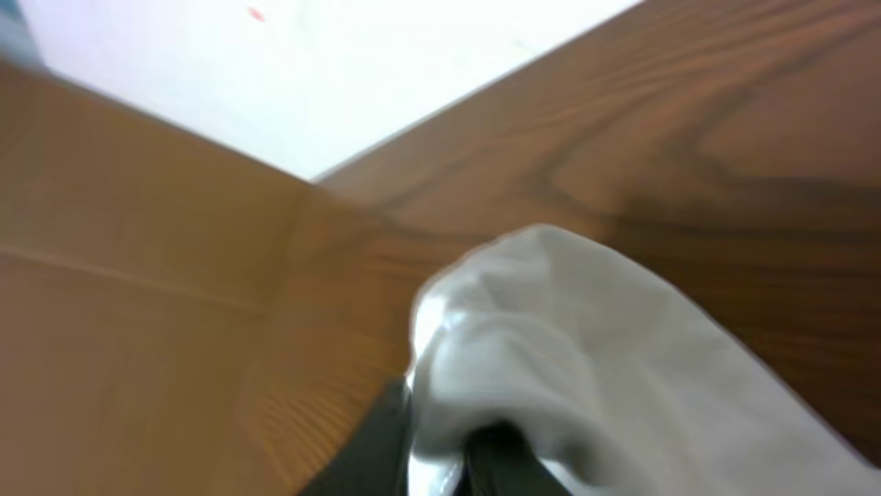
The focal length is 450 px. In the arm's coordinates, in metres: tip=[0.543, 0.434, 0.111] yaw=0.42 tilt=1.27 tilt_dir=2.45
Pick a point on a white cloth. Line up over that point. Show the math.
White cloth: at (698, 441)
Where the gripper would land: (690, 455)
Error right in the image ≈ 0.003 m
Error up in the image ≈ 0.004 m
Image right, in the arm's axes = (cos(yaw), sin(yaw)) = (cos(0.42), sin(0.42)) = (0.913, 0.408)
Image up, in the arm's axes = (-sin(yaw), cos(yaw)) = (-0.408, 0.913)
Move = error right * image right + error up * image up = 0.003 * (0.913, 0.408) + 0.004 * (-0.408, 0.913) = (0.001, 0.005) m
Target = tip + move = (0.543, 0.434) + (0.001, 0.005) = (0.544, 0.439) m
Length of the move = sqrt(0.001^2 + 0.005^2) = 0.005 m
Lined up to begin with (within 0.02 m)? 0.005 < 0.02, so yes
